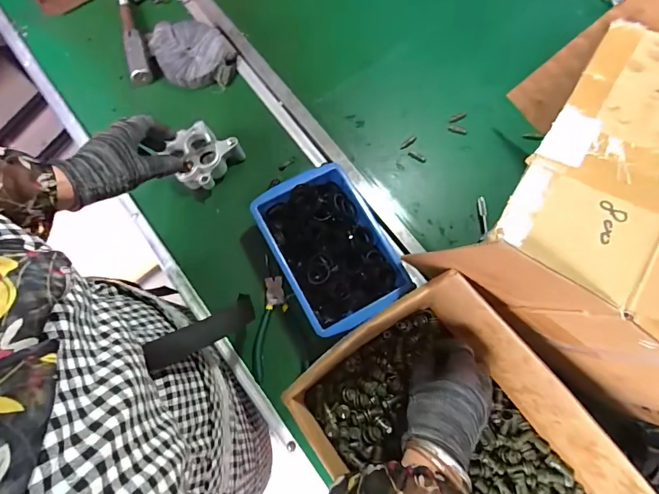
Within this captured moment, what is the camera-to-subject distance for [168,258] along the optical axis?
0.557 m

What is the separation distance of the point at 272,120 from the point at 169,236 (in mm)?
235

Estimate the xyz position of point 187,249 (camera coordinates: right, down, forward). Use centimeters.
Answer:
(-20.4, 0.4, 57.5)

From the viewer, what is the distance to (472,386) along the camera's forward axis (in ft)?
1.231

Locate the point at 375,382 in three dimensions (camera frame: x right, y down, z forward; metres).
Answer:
(0.054, 0.160, 0.473)

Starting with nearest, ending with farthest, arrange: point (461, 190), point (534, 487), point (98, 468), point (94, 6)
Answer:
point (98, 468)
point (534, 487)
point (461, 190)
point (94, 6)

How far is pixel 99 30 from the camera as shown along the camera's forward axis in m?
0.637

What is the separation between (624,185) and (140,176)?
44.8 centimetres

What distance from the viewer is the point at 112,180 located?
393 mm

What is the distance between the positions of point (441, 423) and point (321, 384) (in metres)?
0.146

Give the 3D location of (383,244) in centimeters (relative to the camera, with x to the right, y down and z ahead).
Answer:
(7.1, -0.3, 52.9)

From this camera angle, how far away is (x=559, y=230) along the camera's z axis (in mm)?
333

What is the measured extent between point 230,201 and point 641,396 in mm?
542

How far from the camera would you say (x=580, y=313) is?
0.338 m

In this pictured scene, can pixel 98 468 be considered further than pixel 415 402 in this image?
No

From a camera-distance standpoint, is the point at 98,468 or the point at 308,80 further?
the point at 308,80

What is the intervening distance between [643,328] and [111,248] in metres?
0.595

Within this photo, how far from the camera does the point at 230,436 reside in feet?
1.321

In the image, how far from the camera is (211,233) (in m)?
0.577

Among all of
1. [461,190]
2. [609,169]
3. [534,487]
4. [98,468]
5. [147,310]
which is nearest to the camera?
[98,468]

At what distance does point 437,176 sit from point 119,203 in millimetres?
461

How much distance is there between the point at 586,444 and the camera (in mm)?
395

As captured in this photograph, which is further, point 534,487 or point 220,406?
point 534,487
